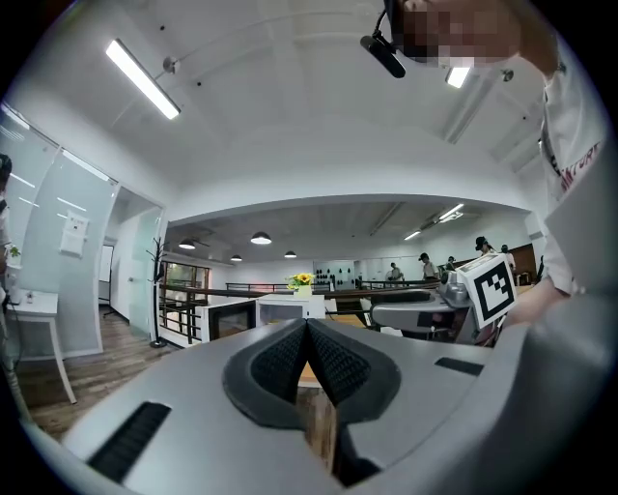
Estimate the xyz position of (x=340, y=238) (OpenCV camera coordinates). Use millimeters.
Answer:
(1412, -439, 6220)

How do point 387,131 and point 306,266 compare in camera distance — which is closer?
point 387,131

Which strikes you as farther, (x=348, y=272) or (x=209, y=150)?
(x=348, y=272)

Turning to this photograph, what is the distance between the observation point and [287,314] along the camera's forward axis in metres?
1.00

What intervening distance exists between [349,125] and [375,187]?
1.27m

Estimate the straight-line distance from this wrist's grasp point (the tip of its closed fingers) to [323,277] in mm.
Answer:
6656

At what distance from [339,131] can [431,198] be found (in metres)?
1.68

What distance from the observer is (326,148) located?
6.129 ft

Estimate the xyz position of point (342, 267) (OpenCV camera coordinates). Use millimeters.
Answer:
(1577, 867, 6528)

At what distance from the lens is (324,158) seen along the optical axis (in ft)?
6.02

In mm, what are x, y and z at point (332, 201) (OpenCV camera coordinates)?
(316, -599, 1795)

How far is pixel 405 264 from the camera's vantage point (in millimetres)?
5372

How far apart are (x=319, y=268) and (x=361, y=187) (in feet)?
17.24

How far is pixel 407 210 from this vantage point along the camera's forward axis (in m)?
4.08

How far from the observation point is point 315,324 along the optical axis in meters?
0.10

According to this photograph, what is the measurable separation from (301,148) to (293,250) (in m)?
4.69

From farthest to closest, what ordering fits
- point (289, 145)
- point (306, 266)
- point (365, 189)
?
1. point (306, 266)
2. point (289, 145)
3. point (365, 189)

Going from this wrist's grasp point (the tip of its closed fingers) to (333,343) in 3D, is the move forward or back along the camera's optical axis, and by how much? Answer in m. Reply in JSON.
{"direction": "back", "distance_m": 0.036}

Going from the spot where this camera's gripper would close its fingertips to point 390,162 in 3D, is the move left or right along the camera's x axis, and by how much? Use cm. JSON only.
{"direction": "right", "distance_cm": 115.4}

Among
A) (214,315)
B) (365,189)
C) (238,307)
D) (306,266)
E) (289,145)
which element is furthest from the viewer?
(306,266)

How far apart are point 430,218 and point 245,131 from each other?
5890 millimetres

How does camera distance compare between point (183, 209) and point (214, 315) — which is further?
point (183, 209)

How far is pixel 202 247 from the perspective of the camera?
14.580 feet

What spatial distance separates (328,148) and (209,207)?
1.99 meters

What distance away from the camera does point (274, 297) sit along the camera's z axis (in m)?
0.90

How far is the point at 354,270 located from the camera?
641.9cm

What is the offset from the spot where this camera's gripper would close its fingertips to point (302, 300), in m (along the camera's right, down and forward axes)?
(-0.037, 0.241, 0.690)
